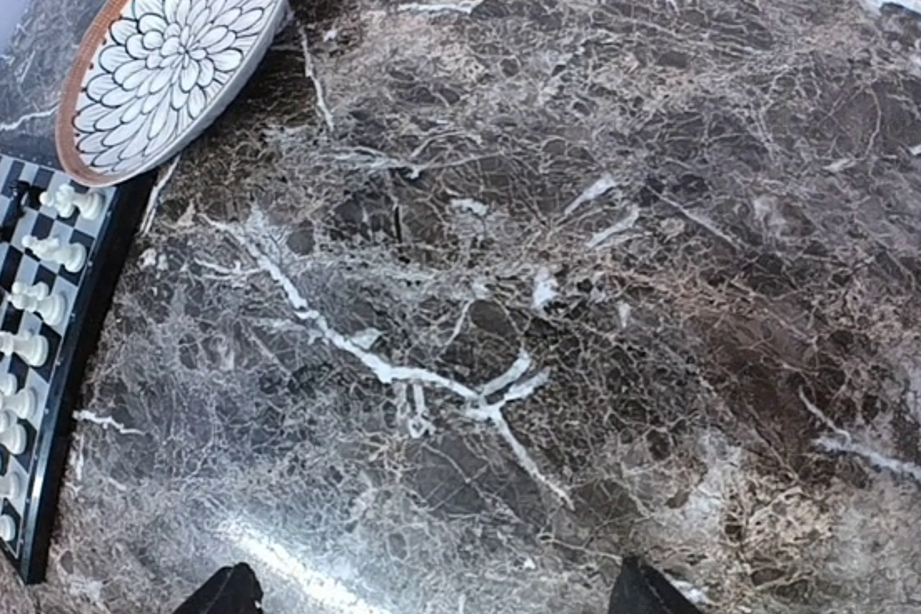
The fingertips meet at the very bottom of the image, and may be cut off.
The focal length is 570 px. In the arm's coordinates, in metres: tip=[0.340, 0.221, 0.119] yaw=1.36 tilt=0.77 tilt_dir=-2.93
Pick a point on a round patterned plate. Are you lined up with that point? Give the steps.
Round patterned plate: at (179, 37)
Spot straight below the gripper: (547, 523)
Gap right in the picture ≈ -0.218 m
Gap up in the picture ≈ 0.281 m
Picture right, in the arm's axes = (cos(yaw), sin(yaw)) = (cos(1.36), sin(1.36)) = (0.209, 0.978)
Picture up, in the arm's axes = (-sin(yaw), cos(yaw)) = (-0.978, 0.209)
Move = gap right * picture right + gap up * picture up = -0.218 * (0.209, 0.978) + 0.281 * (-0.978, 0.209) = (-0.320, -0.154) m
Target = tip + move = (0.340, 0.221) + (-0.320, -0.154) = (0.020, 0.067) m
Length of the move = sqrt((-0.320)^2 + (-0.154)^2) = 0.355 m
Lined up (within 0.02 m)? 0.355 >= 0.02, so no
